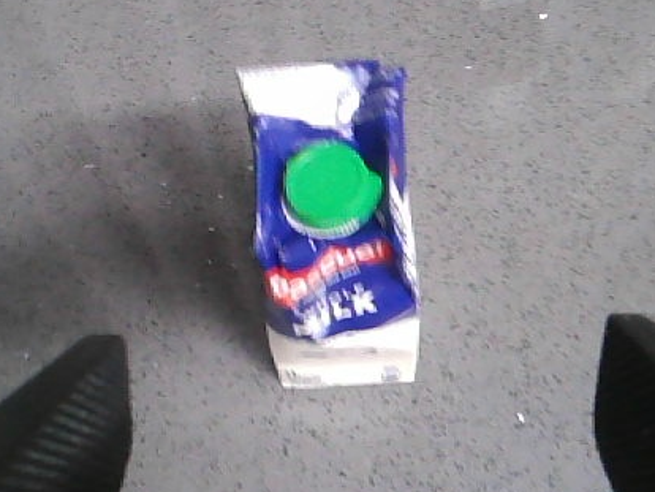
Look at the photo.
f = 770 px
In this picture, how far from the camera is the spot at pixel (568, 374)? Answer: roughly 44.5 cm
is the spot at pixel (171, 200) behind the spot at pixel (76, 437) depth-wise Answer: yes
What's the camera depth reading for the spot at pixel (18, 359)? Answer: roughly 46.9 cm
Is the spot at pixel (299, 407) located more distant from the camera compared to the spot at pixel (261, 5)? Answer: no
